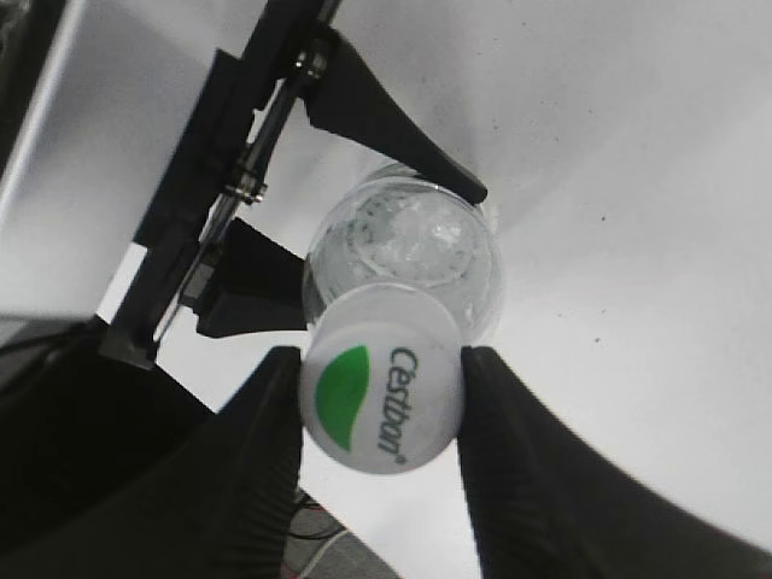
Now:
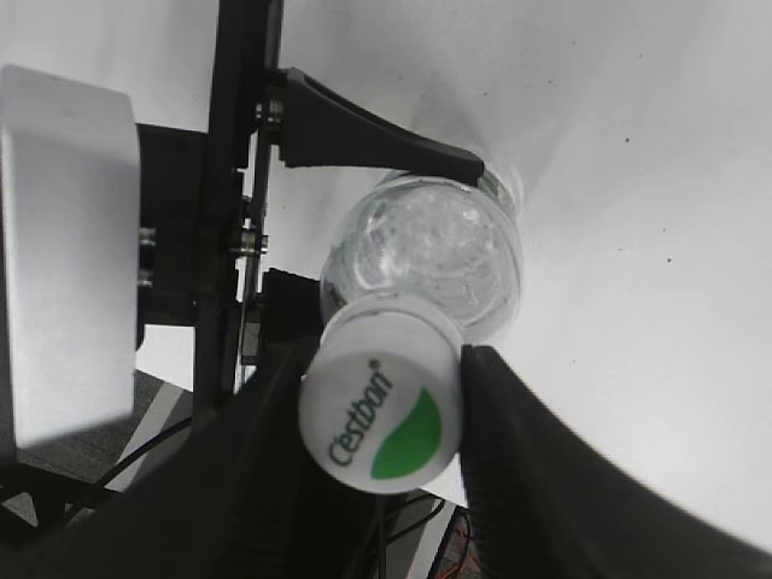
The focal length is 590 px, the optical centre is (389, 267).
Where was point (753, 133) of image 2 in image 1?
[709, 251]
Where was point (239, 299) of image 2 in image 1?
[201, 238]
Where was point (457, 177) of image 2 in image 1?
[461, 194]
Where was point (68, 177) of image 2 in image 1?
[135, 54]
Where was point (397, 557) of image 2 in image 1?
hidden
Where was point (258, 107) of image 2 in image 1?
[302, 56]
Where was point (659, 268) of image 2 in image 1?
[586, 345]
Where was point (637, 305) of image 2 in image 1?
[557, 369]
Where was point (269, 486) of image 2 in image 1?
on the gripper
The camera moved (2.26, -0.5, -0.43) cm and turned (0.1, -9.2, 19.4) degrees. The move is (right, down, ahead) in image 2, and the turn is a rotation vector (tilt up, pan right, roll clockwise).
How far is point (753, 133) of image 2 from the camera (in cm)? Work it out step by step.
In image 1: (709, 251)
Lens distortion: small
Without the rotation = (709, 251) rotated by (-0.1, 9.2, -19.4) degrees = (816, 117)
Parallax in x = 816 - 753 = 63 px
Pixels from centre = 816 - 389 = 427 px
Depth = (focal length * move right - pixels from centre * move ahead) / parallax = (590 * 2.26 - 427 * (-0.43)) / 63 = (1333.4 - (-183.61)) / 63 = 1517.01 / 63 = 24.1 cm
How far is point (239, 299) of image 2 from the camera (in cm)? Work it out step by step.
In image 1: (201, 238)
Lens distortion: small
Without the rotation = (201, 238) rotated by (-0.1, 9.2, -19.4) degrees = (301, 286)
Parallax in x = 301 - 239 = 62 px
Pixels from centre = 301 - 389 = -88 px
Depth = (focal length * move right - pixels from centre * move ahead) / parallax = (590 * 2.26 - (-88) * (-0.43)) / 62 = (1333.4 - 37.84) / 62 = 1295.56 / 62 = 20.9 cm
